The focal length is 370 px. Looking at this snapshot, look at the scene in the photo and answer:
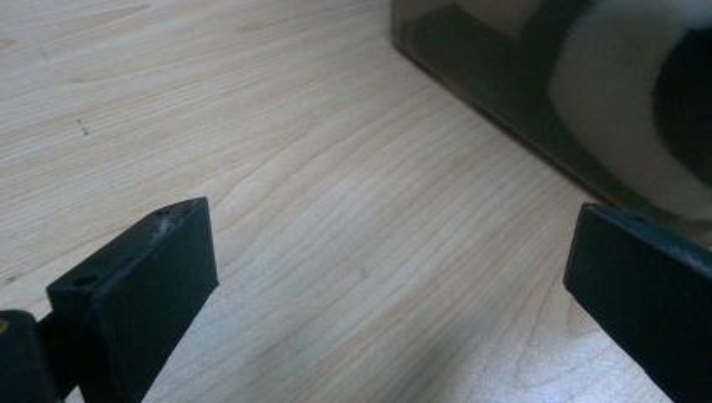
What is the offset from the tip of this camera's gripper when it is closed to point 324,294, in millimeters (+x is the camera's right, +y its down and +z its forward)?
(-21, 26, 17)

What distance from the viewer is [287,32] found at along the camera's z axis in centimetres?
21.8

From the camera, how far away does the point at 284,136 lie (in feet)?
0.559

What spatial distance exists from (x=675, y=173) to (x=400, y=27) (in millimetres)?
144

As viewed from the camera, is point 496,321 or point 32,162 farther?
point 32,162

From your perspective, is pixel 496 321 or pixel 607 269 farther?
pixel 496 321

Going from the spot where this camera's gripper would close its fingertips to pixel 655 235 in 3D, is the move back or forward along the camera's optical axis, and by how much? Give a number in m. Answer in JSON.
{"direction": "back", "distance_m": 0.042}

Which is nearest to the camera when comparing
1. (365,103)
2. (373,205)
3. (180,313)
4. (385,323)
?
(180,313)

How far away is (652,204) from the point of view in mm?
141

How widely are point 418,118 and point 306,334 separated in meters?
0.117

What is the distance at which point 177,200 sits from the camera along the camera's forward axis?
0.148 m

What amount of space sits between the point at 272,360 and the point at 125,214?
83 millimetres

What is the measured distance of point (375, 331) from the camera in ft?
0.407

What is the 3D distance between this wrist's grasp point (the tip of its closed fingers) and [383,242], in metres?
0.031

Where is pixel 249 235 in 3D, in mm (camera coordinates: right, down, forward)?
(-41, 13, 141)

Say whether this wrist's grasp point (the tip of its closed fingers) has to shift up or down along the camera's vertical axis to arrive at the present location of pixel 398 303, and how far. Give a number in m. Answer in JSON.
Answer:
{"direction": "down", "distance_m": 0.029}

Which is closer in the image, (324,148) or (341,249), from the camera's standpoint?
(341,249)

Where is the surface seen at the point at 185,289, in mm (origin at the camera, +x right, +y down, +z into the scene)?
(-36, 19, 78)

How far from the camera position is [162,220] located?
0.251 feet

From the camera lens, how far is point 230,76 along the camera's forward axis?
19.2cm

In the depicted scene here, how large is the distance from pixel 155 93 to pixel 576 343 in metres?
0.213

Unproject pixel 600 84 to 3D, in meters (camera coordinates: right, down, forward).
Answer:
(0.089, -0.043, 0.131)

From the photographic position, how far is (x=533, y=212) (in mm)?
156

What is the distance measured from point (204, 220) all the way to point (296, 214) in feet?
0.208

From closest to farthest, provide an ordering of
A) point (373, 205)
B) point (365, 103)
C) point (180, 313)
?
point (180, 313) → point (373, 205) → point (365, 103)

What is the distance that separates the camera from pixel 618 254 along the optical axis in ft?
0.251

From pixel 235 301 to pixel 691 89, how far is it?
0.528 feet
